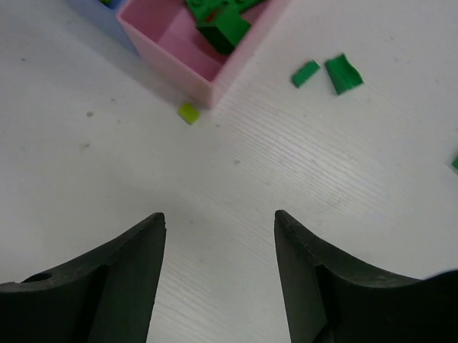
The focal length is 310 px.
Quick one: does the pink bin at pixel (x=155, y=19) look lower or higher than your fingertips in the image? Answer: Higher
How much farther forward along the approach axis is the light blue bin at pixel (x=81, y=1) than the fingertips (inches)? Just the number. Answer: 5.6
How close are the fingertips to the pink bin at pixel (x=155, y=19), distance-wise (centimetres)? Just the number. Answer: 16.8
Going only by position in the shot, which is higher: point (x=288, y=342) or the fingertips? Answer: The fingertips
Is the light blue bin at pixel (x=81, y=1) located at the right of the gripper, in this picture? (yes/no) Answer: No
